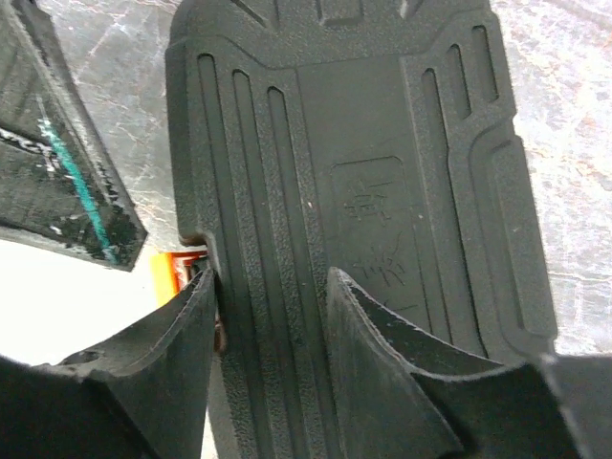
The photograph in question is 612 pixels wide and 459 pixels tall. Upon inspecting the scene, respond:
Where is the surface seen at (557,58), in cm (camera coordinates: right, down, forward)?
(14.5, -9.9, 24.9)

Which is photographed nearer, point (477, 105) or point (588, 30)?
point (477, 105)

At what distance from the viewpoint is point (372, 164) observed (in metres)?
0.158

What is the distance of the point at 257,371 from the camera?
0.472 ft

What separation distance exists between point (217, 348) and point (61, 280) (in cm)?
10.8

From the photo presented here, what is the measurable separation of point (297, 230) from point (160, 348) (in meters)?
0.081

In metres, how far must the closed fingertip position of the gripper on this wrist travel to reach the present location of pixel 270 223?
0.020

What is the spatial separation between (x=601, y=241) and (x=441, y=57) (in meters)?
0.156

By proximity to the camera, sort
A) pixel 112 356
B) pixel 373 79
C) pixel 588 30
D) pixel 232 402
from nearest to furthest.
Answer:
pixel 112 356, pixel 232 402, pixel 373 79, pixel 588 30

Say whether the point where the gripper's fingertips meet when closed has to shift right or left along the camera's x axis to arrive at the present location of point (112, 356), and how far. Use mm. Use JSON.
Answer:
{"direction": "left", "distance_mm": 22}

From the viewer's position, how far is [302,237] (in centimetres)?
15.1

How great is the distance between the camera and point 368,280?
6.04 inches

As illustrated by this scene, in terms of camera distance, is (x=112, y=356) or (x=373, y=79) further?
(x=373, y=79)

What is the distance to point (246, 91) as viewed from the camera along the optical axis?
0.153 metres

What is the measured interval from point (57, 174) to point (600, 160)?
0.905 ft

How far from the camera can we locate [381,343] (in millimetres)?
82

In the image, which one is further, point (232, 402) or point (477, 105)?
point (477, 105)

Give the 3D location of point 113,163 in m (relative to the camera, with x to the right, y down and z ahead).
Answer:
(-0.096, -0.033, 0.198)

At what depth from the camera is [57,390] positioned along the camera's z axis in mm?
42

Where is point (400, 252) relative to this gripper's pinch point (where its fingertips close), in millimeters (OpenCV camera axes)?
(47, -9, 8)

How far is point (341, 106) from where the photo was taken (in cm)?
15.9

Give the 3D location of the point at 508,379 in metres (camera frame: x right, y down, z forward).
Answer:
(0.018, 0.014, 0.039)

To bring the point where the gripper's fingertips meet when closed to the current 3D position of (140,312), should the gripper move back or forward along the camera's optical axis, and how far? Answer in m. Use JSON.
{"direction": "forward", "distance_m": 0.053}

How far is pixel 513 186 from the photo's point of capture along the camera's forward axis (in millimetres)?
167

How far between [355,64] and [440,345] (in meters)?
0.118

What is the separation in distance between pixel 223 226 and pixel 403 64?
0.095 meters

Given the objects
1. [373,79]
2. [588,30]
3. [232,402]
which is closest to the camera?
[232,402]
